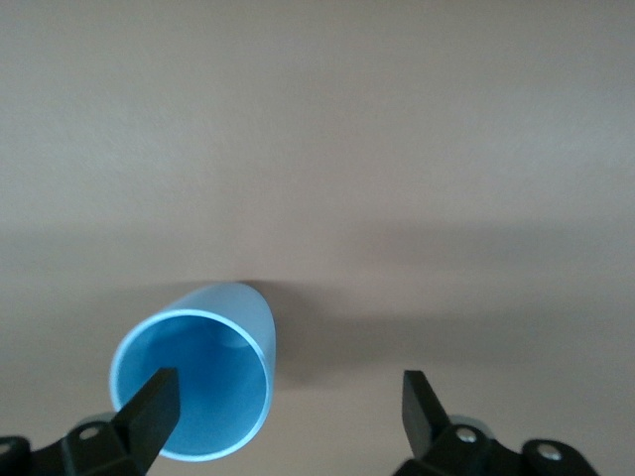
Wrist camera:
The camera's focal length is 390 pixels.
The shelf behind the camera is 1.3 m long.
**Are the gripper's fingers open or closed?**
The gripper's fingers are open, with a wide gap between them.

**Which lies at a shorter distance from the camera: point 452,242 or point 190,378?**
point 190,378

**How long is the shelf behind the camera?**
The shelf behind the camera is 1.3 m long.

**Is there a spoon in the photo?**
No, there is no spoon in the photo.

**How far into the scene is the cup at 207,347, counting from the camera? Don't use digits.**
twenty-seven centimetres

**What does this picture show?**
A light blue cup sits on a plain, pale surface, with the two black fingers of a gripper at the bottom of the view.

